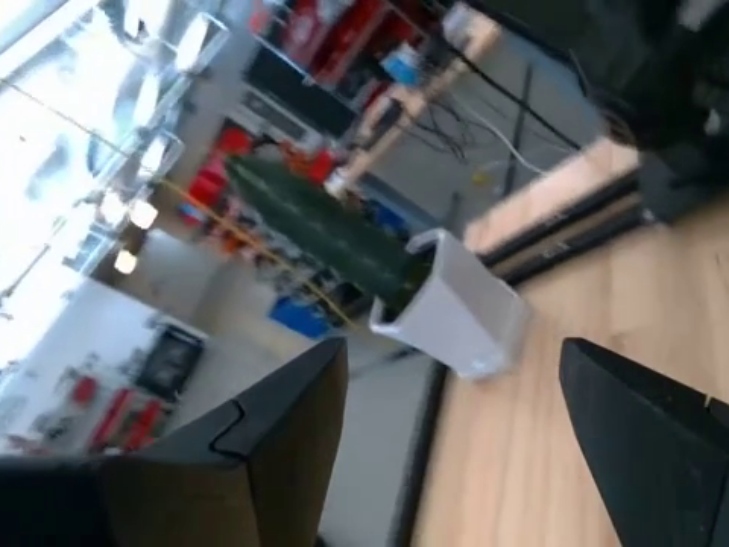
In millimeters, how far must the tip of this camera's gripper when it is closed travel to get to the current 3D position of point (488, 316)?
444

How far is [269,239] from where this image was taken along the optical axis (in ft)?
10.31

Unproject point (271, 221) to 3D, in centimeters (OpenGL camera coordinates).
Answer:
(-9.2, 5.3, -50.7)

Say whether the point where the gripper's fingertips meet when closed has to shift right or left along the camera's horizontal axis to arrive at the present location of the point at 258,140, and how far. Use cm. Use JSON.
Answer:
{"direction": "left", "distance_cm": 64.2}

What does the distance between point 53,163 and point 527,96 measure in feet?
13.48

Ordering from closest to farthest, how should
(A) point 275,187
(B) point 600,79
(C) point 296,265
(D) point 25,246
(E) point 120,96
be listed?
(B) point 600,79, (A) point 275,187, (C) point 296,265, (D) point 25,246, (E) point 120,96

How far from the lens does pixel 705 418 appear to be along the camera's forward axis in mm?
63

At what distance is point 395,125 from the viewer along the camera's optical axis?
6.670ft

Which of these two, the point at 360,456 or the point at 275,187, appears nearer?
the point at 275,187

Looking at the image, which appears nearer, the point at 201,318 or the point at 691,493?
the point at 691,493

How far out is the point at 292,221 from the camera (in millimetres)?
500

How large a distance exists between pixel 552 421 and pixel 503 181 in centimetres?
246.4

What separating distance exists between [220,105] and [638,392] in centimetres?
572.9

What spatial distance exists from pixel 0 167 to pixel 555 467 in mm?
5187

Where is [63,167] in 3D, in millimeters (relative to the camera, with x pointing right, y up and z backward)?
(-2692, 949, -4674)

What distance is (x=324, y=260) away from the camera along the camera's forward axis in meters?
0.53

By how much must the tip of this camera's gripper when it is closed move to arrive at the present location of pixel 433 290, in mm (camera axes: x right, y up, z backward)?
(51, 2, -398)

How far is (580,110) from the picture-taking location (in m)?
2.44

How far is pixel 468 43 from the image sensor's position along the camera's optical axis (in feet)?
5.82

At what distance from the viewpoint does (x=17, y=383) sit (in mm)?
4424

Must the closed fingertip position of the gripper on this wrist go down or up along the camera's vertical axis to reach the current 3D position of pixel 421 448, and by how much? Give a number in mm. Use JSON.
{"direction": "down", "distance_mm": 196}

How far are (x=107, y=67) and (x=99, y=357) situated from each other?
8.785ft

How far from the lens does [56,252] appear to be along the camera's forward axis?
15.193 feet

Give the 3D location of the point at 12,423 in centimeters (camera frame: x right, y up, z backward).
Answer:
(-290.8, -124.6, -434.4)

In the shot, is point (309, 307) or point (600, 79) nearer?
point (600, 79)

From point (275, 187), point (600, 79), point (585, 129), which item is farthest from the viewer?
point (585, 129)

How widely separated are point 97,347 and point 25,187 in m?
1.55
